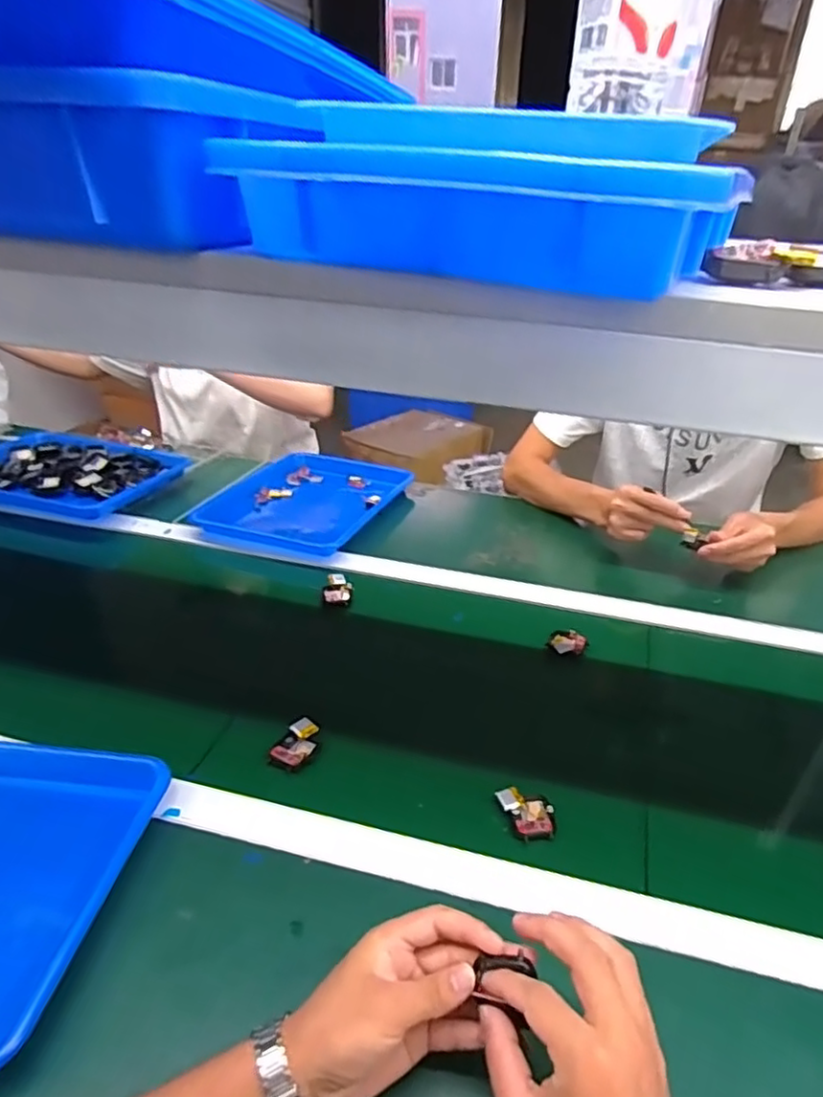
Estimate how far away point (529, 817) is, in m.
0.548
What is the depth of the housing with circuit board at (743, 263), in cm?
30.7
